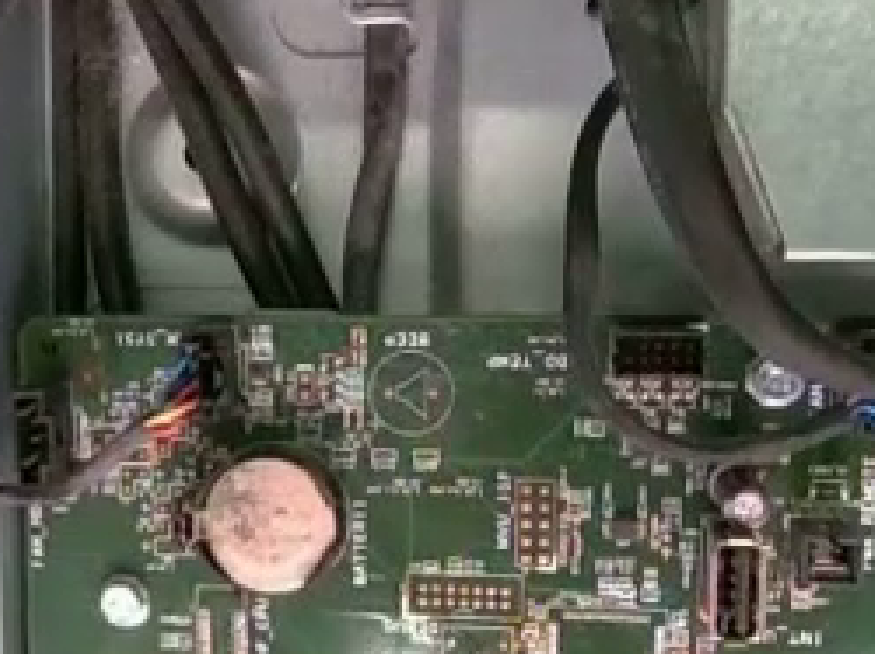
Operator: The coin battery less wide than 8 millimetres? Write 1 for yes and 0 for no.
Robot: 0
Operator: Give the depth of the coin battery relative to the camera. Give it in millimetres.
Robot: 199 millimetres
